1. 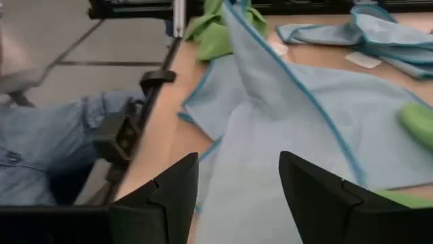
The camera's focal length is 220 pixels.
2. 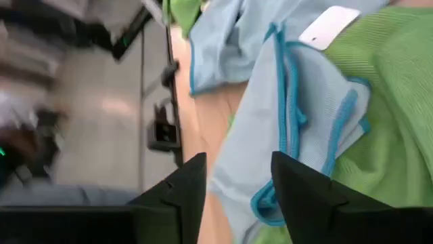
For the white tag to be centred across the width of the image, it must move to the left.
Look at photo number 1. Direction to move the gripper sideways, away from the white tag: left.
